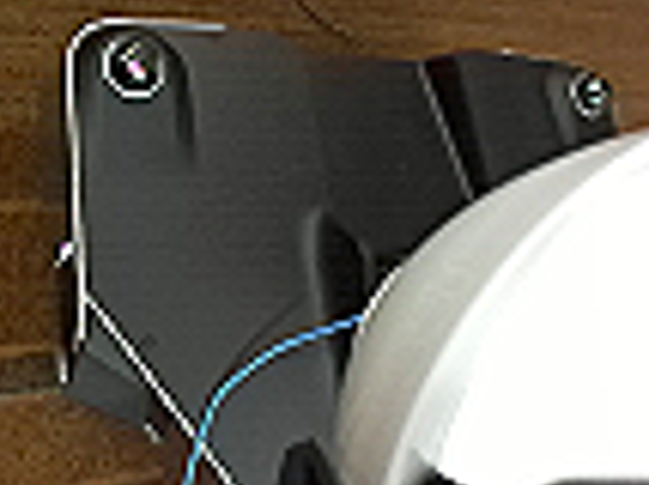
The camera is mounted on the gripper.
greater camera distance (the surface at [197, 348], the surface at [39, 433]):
The surface at [39, 433]
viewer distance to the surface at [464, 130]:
633 millimeters
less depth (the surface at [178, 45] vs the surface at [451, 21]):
The surface at [178, 45]
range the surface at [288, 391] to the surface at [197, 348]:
80 millimeters
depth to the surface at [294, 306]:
459 millimeters
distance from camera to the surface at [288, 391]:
437 millimeters
